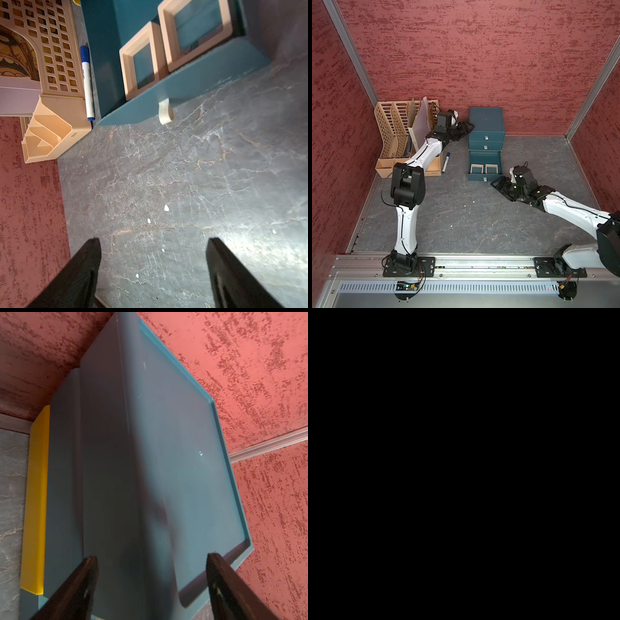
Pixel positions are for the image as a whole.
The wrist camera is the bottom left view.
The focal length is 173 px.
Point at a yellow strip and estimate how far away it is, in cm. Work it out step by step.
Location: (36, 499)
Edges: (31, 593), (37, 416)
Size in the image = √((37 - 31)² + (593 - 416)²) = 177 px
Physical size ≈ 19.5 cm
Depth = focal length × physical size / size in the image = 173 × 19.5 / 177 = 19.1 cm
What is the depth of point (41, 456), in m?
0.202
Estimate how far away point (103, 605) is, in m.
0.100
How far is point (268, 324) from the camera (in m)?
0.199
